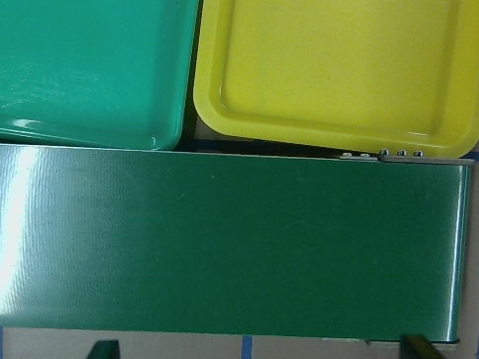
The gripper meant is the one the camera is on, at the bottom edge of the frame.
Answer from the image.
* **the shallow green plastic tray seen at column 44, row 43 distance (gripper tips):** 37.0 cm.
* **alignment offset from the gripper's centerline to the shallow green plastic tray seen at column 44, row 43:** Left 17.8 cm and up 15.6 cm.
